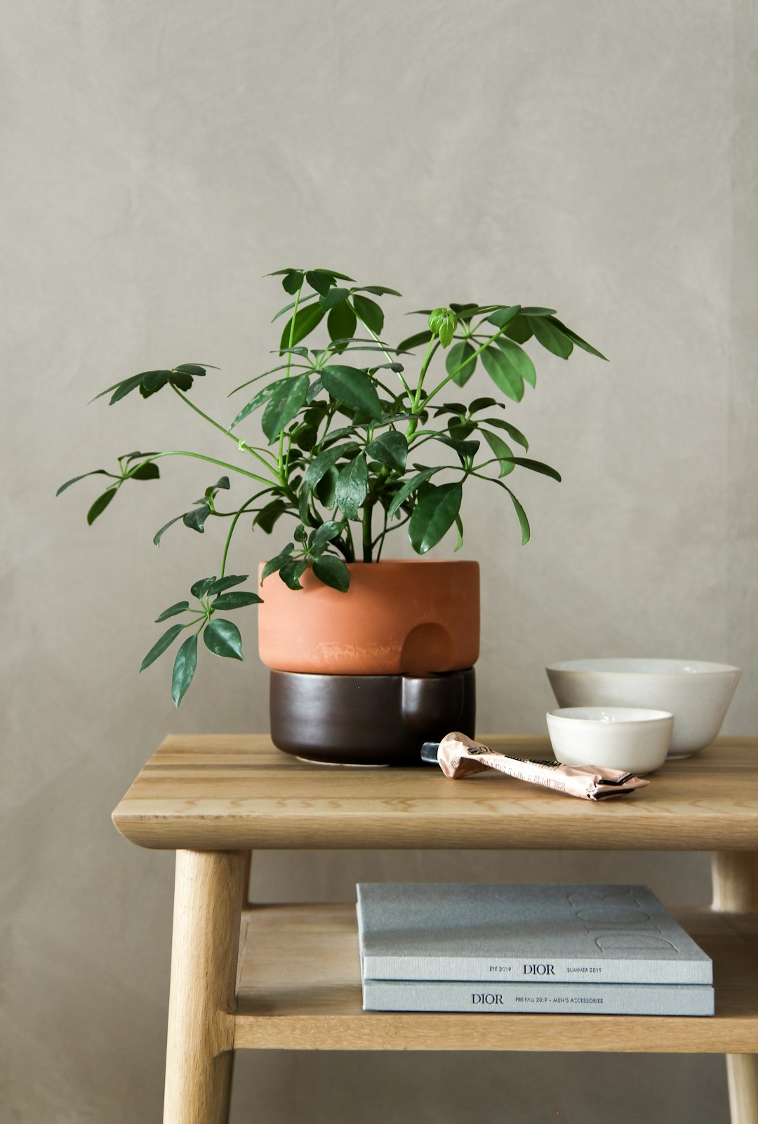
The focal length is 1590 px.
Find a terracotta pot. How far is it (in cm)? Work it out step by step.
Pixel: (375, 619)
Edge pixels: (257, 631), (478, 610)
Size in pixels = sqrt((478 - 257)**2 + (631 - 610)**2) = 222 px
Real size ~ 19.7 cm
Distance from the camera = focal length * real size / size in pixels = 1590 * 19.7 / 222 = 141.1 cm
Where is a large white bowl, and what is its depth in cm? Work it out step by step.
Pixel: (653, 692)
Edge pixels: (548, 673), (728, 705)
Size in pixels = sqrt((728 - 548)**2 + (705 - 673)**2) = 183 px
Real size ~ 16.7 cm
Distance from the camera = focal length * real size / size in pixels = 1590 * 16.7 / 183 = 145.1 cm
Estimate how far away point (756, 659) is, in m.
1.811
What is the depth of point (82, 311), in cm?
175.6
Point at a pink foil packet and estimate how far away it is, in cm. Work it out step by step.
Pixel: (531, 771)
Edge pixels: (423, 751), (643, 787)
Size in pixels = sqrt((643 - 423)**2 + (787 - 751)**2) = 223 px
Real size ~ 18.3 cm
Distance from the camera = focal length * real size / size in pixels = 1590 * 18.3 / 223 = 130.5 cm
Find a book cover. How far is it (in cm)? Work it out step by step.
Pixel: (539, 999)
Edge pixels: (363, 996), (711, 999)
Size in pixels = sqrt((711 - 363)**2 + (999 - 996)**2) = 348 px
Real size ~ 27.4 cm
Distance from the camera = focal length * real size / size in pixels = 1590 * 27.4 / 348 = 125.2 cm
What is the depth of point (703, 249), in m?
1.796
